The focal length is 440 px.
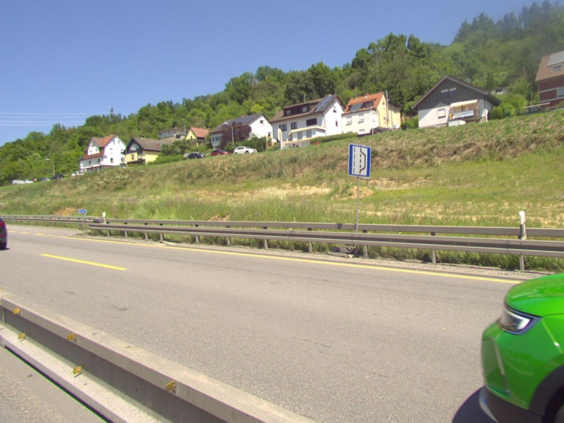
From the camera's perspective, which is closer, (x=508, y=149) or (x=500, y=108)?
(x=508, y=149)

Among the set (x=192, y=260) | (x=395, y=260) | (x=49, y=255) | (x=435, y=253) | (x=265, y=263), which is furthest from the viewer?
(x=49, y=255)

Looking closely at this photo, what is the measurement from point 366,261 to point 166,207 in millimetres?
26232

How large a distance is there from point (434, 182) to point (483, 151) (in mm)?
11357

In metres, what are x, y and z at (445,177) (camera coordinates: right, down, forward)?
(13.62, -2.78, 35.09)

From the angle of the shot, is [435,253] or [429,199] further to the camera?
[429,199]

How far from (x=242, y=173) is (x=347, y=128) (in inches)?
920

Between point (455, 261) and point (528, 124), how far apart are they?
118ft

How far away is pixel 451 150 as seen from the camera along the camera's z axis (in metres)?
42.1

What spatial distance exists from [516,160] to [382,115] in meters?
42.1

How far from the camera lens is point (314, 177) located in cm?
5018

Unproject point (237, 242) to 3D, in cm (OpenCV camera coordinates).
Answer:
(-155, 106, 1572)

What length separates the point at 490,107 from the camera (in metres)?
63.5

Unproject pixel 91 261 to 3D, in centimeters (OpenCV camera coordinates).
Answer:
(-547, 139, 1318)

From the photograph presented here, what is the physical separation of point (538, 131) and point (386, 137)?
1716 cm

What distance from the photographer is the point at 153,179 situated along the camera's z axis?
74.4 metres

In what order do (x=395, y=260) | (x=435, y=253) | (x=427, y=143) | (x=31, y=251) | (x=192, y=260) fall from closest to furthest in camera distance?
1. (x=435, y=253)
2. (x=395, y=260)
3. (x=192, y=260)
4. (x=31, y=251)
5. (x=427, y=143)

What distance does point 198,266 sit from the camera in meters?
11.4

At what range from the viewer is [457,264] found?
9.76 metres

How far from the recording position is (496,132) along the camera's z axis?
40.8 meters

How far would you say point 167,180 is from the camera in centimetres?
7143

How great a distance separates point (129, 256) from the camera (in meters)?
14.4

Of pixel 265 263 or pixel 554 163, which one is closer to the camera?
pixel 265 263
